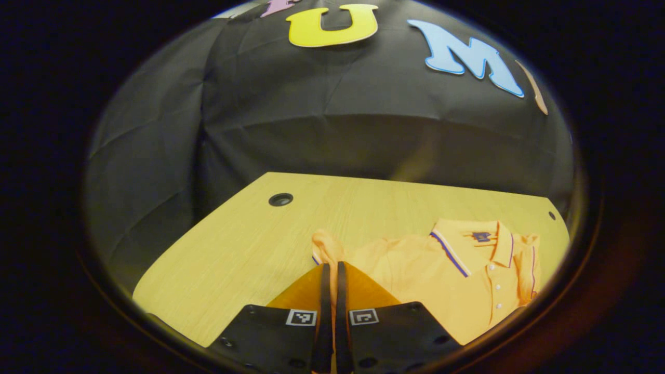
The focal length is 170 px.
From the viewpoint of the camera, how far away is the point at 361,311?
6.4cm

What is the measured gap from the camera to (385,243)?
213 millimetres

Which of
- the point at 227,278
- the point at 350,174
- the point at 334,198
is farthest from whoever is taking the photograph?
the point at 350,174

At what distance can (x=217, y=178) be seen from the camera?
23.56 inches

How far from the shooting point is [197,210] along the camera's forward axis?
594 mm

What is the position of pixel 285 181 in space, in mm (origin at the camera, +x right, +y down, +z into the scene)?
(-138, -32, 461)

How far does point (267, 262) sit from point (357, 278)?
0.15 m

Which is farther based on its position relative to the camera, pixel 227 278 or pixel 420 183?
pixel 420 183

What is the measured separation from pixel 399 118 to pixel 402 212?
0.26m

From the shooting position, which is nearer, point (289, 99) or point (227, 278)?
point (227, 278)

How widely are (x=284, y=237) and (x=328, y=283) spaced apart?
174mm

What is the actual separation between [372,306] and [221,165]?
71.6cm

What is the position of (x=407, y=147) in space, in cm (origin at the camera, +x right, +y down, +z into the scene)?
(19.0, -12.8, 38.7)

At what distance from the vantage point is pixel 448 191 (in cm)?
36.4

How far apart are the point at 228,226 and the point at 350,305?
296mm

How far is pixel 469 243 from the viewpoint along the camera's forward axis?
0.607 ft

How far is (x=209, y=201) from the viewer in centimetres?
63.3

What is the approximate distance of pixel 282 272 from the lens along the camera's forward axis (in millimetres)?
187

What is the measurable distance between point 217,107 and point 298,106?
1.115ft

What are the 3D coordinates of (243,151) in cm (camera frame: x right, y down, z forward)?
(-32.3, -16.0, 51.9)

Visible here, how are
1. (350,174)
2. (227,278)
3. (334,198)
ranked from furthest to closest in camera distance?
(350,174)
(334,198)
(227,278)

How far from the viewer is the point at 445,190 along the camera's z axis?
368mm

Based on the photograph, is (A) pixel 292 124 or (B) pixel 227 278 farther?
(A) pixel 292 124
